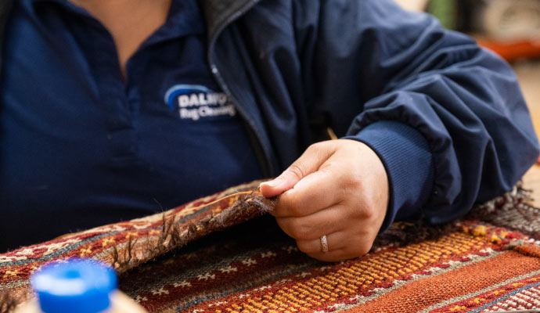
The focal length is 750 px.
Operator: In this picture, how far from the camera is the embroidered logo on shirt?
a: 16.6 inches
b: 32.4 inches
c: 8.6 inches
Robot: b
